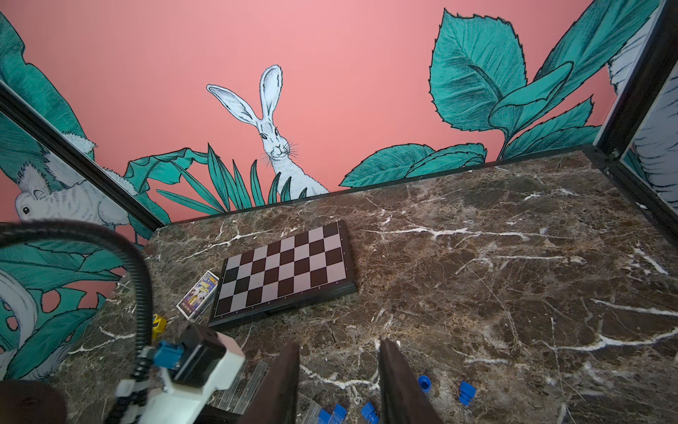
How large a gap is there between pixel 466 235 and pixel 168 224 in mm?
860

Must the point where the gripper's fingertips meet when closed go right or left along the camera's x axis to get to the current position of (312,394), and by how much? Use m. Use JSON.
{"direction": "left", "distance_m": 0.033}

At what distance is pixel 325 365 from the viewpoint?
0.35 metres

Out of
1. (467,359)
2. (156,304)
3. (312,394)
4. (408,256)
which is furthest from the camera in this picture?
(156,304)

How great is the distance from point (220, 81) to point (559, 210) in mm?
659

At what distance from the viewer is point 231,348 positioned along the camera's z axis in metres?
0.19

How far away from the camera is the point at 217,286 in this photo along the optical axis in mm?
482

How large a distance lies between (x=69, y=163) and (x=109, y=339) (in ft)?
1.44

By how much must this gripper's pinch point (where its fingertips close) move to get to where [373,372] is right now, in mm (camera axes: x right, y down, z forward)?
(52, 149, 233)

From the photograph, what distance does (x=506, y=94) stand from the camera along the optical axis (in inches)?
17.59

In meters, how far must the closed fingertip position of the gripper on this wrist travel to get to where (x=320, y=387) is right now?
0.30

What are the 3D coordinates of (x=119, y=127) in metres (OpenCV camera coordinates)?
(-0.523, -0.204, 0.573)

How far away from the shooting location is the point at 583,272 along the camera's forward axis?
0.33 m

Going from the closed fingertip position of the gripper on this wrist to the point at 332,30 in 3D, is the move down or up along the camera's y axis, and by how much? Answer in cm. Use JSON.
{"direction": "up", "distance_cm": 35.0}

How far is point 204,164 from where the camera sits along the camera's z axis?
625 millimetres

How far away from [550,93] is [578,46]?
0.228 ft

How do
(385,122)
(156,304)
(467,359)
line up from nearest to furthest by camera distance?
(467,359) < (385,122) < (156,304)

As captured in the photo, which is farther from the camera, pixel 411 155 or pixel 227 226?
pixel 227 226

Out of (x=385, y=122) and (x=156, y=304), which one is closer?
(x=385, y=122)

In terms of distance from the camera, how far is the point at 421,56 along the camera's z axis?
16.56 inches

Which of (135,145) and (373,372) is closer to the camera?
(373,372)

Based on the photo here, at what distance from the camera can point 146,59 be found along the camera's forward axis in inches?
18.33

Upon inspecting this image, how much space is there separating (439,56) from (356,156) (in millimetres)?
238

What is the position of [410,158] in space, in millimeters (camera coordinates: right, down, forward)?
(176, -130, 557)

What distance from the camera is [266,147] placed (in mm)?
574

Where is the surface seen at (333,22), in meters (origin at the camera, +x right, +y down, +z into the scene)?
(-0.003, -0.307, 0.399)

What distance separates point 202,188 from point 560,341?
31.30 inches
